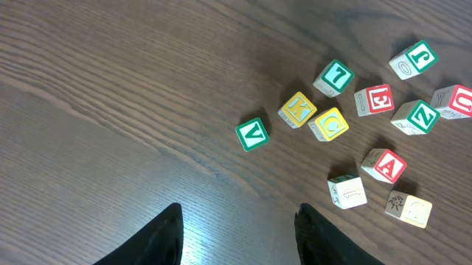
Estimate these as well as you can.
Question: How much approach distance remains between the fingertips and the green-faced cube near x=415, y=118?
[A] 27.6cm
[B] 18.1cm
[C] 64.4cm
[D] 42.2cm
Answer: B

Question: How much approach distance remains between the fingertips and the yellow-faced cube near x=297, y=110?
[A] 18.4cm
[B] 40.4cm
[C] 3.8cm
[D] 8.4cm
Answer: A

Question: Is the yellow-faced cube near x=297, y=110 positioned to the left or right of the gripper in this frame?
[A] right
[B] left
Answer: A

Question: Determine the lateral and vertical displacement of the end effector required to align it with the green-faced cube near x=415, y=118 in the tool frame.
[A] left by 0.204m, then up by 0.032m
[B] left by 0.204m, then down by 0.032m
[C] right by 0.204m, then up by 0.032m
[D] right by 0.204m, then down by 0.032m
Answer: D

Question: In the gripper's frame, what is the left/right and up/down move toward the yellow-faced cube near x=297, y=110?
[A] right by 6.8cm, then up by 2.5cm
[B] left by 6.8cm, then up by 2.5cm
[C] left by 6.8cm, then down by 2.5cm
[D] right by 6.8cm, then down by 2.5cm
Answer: D

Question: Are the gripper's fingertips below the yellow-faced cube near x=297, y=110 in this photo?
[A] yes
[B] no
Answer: A

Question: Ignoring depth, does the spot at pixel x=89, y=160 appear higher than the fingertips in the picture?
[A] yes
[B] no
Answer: A

